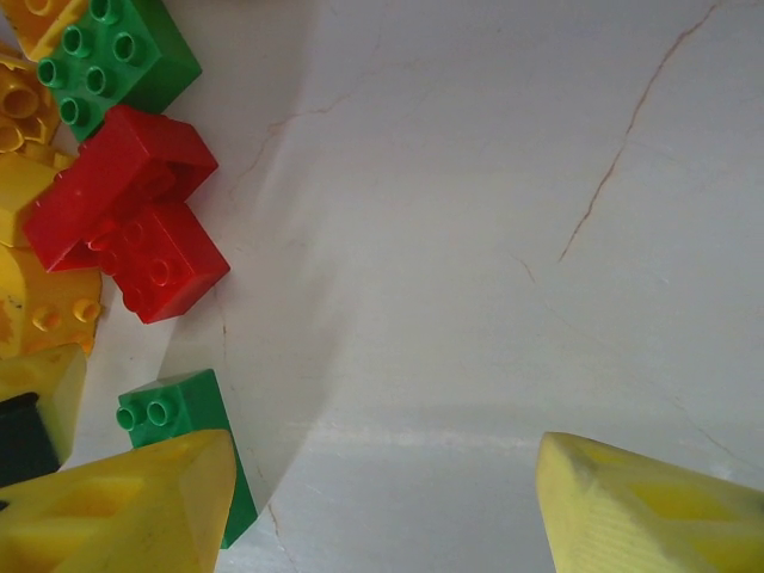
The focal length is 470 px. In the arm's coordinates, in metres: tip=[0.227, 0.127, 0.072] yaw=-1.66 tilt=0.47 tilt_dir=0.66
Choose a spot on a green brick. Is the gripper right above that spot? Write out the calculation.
Green brick: at (179, 412)
Spot straight below the gripper: (447, 368)
Gap right in the image ≈ -0.093 m
Gap up in the image ≈ -0.020 m
Image right, in the arm's axes = (cos(yaw), sin(yaw)) = (cos(-1.66), sin(-1.66)) = (-0.089, -0.996)
Image up, in the arm's axes = (-sin(yaw), cos(yaw)) = (0.996, -0.089)
Move = gap right * image right + gap up * image up = -0.093 * (-0.089, -0.996) + (-0.020) * (0.996, -0.089) = (-0.012, 0.094) m
Goal = tip + move = (0.227, 0.127) + (-0.012, 0.094) = (0.215, 0.221) m
Distance to move = sqrt((-0.012)^2 + 0.094^2) = 0.095 m
Lined up (within 0.02 m)? 0.095 >= 0.02, so no
